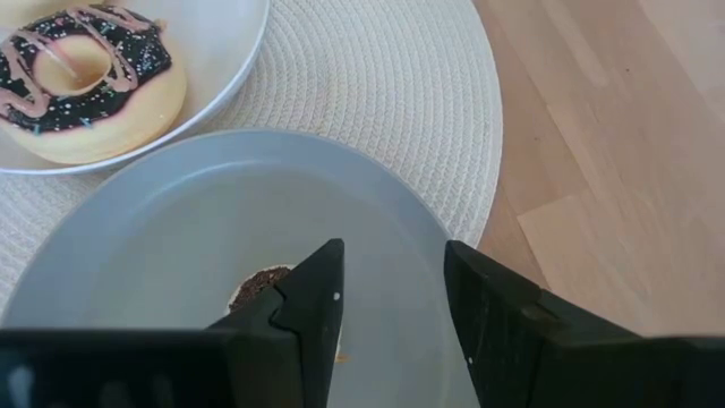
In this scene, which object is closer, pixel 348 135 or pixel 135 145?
pixel 135 145

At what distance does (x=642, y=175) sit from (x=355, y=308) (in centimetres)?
18.3

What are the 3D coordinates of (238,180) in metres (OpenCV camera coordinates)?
(-0.063, -0.011, 0.188)

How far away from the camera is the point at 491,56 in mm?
220

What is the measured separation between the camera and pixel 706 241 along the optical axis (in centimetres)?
20.4

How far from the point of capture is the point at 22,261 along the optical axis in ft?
0.572

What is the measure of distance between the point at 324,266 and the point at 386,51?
0.553ft

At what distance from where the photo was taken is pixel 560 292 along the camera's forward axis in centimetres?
19.2

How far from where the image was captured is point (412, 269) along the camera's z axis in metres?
0.181

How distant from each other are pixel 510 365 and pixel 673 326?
18.5 centimetres

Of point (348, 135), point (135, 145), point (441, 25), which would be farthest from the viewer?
point (441, 25)

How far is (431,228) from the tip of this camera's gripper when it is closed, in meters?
0.075

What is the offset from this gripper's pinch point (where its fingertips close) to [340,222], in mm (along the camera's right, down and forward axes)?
(-21, -8, 77)

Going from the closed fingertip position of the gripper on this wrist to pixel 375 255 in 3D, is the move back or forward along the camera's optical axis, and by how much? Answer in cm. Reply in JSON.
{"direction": "forward", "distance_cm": 7.4}

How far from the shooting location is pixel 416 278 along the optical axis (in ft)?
0.590

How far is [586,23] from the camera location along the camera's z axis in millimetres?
235

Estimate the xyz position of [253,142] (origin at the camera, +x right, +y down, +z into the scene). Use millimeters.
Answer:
(-53, -29, 180)

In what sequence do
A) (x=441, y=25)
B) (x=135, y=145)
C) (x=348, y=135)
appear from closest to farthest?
(x=135, y=145)
(x=348, y=135)
(x=441, y=25)

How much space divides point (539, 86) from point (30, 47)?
26.6cm

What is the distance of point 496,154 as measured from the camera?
0.664 feet

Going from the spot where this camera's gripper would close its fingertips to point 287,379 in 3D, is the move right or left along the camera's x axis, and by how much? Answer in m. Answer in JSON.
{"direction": "left", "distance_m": 0.021}

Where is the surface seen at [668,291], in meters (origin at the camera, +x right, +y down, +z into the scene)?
(0.166, 0.048, 0.195)

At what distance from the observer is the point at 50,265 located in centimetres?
15.9

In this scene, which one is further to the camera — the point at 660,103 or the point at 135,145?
the point at 660,103

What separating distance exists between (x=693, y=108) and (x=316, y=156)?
0.770 ft

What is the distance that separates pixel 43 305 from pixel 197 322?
65mm
